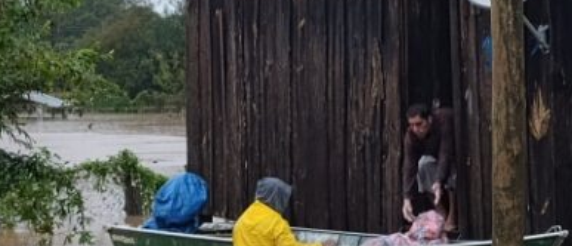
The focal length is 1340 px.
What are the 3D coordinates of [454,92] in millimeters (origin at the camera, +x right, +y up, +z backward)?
(1645, 297, -13060)

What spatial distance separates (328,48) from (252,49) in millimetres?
1327

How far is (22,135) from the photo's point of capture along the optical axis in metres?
7.48

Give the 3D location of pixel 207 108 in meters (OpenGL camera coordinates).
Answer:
(-0.94, 0.17, -16.29)

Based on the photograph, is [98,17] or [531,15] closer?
[531,15]

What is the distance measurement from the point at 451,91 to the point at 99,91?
727 cm

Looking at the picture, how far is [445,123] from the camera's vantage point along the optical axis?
13110 mm

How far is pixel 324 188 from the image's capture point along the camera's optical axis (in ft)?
47.6

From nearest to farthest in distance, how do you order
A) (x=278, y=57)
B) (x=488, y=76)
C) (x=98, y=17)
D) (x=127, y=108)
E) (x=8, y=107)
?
(x=8, y=107), (x=488, y=76), (x=278, y=57), (x=127, y=108), (x=98, y=17)

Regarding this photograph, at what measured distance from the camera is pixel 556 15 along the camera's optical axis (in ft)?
41.2

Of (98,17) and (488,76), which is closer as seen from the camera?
(488,76)

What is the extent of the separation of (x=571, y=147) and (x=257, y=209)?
9.85 feet

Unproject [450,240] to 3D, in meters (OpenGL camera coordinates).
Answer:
(1.59, -1.14, -12.95)

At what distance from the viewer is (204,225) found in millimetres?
15205

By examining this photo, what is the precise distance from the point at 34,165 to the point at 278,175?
7988mm

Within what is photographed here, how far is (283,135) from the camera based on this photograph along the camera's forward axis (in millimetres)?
15045

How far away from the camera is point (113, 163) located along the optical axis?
8.69 meters

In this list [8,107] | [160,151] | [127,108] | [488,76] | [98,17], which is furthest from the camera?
[98,17]

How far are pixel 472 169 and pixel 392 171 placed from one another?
113cm

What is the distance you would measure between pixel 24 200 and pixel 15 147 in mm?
668

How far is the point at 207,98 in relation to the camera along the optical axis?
53.4ft

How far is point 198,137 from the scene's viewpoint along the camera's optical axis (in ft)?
54.0

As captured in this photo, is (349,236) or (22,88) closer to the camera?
(22,88)
